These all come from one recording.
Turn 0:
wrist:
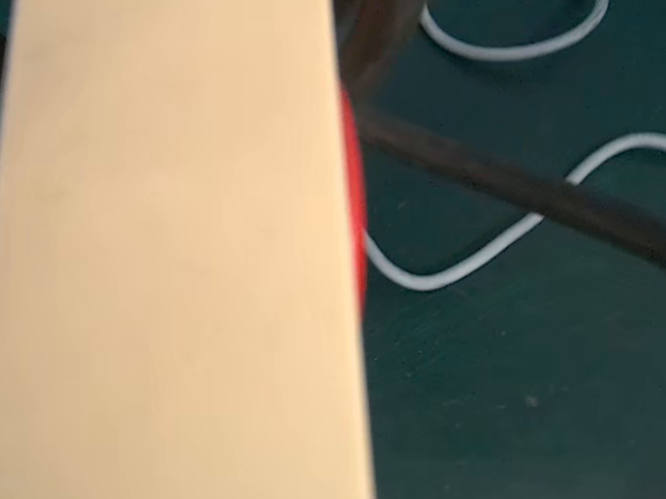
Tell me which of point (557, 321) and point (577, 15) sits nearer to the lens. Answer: point (557, 321)
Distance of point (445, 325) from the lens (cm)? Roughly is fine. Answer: 40 cm
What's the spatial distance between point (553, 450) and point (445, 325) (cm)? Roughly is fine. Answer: 8 cm
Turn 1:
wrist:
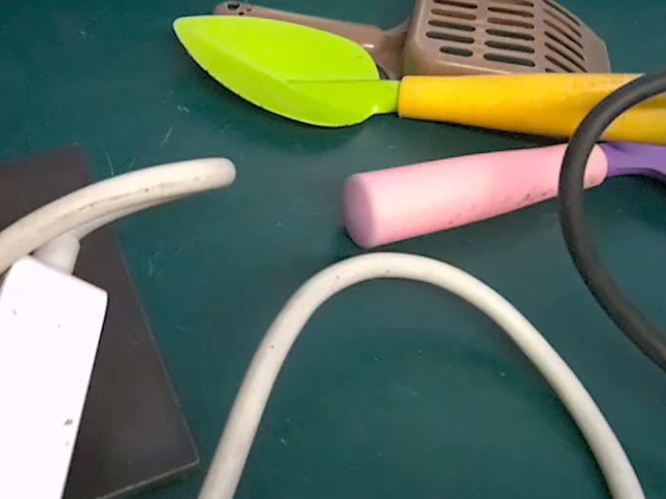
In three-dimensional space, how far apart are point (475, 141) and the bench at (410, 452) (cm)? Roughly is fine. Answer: 13 cm
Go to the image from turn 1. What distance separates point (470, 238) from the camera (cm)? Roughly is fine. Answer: 25 cm
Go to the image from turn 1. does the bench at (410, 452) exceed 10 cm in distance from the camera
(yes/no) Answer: yes
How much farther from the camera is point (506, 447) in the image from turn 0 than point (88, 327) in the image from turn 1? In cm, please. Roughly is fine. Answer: 25 cm
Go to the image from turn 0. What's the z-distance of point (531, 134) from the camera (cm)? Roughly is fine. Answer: 44 cm
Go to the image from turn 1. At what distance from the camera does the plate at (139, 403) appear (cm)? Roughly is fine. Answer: 19 cm
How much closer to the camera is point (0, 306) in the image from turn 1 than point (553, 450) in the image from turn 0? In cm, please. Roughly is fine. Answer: 27 cm
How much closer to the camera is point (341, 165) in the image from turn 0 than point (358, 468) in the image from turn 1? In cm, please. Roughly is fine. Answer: 14 cm
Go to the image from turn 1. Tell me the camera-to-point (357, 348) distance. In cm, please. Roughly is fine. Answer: 21 cm
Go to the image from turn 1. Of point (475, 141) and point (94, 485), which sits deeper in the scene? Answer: point (475, 141)
